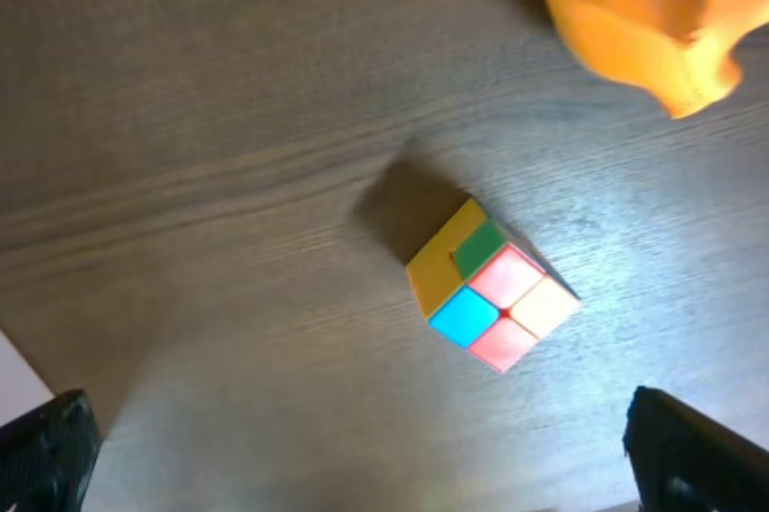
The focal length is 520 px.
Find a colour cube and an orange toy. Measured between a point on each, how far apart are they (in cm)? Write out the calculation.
Colour cube: pixel (498, 300), depth ≈ 21.9 cm
Orange toy: pixel (659, 4), depth ≈ 15.2 cm
Offset in the image plane ≈ 10.0 cm
Depth offset = 21.9 − 15.2 = 6.7 cm
Distance = √(offset in the image plane² + depth offset²) = √(10.0² + 6.7²) = 12.0 cm
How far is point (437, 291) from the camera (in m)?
0.229
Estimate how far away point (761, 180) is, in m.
0.263
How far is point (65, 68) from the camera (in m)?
0.213
